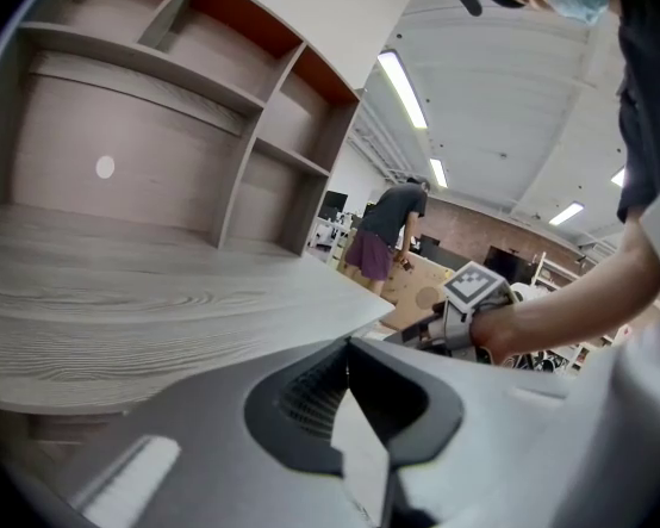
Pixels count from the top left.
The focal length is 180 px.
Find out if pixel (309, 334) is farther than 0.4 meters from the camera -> no
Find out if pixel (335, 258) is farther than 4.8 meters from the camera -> no
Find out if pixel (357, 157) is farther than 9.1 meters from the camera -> no
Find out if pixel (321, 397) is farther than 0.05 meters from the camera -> yes
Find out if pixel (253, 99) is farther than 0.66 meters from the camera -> no
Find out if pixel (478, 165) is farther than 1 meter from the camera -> yes
